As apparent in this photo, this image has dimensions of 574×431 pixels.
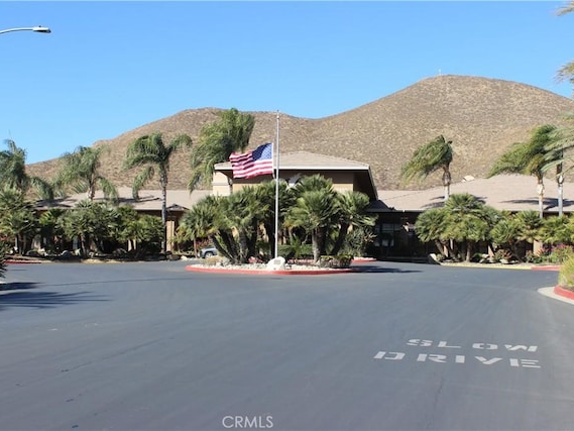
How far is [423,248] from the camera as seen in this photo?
54855 millimetres

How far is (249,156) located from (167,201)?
2735 cm

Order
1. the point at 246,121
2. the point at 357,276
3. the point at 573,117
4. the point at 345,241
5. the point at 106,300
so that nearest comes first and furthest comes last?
the point at 106,300 → the point at 573,117 → the point at 357,276 → the point at 345,241 → the point at 246,121

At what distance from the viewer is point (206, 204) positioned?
110ft

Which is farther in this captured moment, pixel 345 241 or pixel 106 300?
pixel 345 241

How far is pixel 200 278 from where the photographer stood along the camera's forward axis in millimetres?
26523

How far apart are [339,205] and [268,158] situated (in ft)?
14.0

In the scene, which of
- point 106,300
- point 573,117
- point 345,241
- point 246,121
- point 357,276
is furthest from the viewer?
point 246,121

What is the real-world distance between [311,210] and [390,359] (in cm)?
2280

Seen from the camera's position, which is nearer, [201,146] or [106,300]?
[106,300]

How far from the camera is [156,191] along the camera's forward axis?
224 ft

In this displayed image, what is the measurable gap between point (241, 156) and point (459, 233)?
56.7 feet

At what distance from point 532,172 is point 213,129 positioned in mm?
25056

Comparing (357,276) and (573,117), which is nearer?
(573,117)

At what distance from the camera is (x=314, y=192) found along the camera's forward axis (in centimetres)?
3213

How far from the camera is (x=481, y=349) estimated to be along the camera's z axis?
10177 mm

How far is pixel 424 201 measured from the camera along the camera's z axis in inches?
2265

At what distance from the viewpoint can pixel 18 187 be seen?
5536 cm

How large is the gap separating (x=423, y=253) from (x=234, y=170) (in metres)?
24.8

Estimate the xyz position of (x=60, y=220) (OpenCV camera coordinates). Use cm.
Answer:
(-1593, 35, 4622)

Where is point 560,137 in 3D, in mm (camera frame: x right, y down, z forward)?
(10105, -2873, 24761)

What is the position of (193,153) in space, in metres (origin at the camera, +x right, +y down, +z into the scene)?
(-7.87, -5.16, 55.46)

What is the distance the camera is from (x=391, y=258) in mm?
53606
